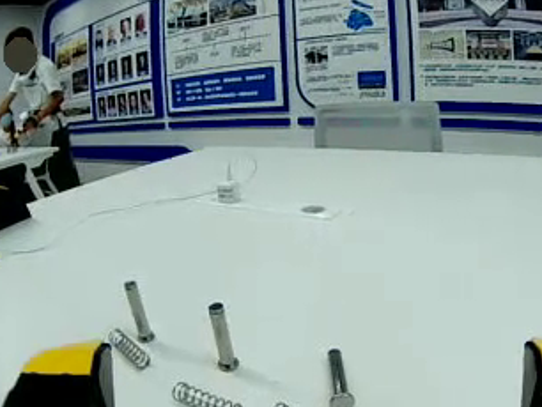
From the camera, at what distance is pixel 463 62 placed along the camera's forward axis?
1.84 metres

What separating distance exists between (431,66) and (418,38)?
18.9 centimetres

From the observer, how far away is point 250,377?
0.27 m

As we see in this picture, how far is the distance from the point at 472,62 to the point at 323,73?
0.96 metres

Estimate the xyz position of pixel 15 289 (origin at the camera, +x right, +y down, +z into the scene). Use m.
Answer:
(-0.342, 0.119, 0.400)

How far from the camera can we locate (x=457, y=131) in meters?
1.99

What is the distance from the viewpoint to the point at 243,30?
249.8 cm

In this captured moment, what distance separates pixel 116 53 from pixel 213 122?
142.7 centimetres

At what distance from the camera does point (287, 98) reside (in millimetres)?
2493

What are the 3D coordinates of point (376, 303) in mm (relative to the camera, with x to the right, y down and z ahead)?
(101, 100, 346)

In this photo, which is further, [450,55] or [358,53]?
[358,53]

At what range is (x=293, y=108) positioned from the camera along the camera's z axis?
2.50m

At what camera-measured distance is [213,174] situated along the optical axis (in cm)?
97.1

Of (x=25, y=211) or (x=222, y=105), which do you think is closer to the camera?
(x=25, y=211)

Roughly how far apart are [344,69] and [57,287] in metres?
2.18

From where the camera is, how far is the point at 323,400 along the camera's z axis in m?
0.23

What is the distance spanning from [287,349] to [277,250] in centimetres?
20.5

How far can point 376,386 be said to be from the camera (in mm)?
239

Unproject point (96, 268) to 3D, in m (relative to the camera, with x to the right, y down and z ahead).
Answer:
(-0.240, 0.091, 0.466)

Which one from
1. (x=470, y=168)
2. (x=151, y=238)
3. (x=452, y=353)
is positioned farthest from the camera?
(x=470, y=168)

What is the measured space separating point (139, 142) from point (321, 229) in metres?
3.25

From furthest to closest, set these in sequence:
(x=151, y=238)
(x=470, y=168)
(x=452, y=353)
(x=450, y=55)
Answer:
1. (x=450, y=55)
2. (x=470, y=168)
3. (x=151, y=238)
4. (x=452, y=353)

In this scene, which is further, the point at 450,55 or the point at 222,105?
the point at 222,105
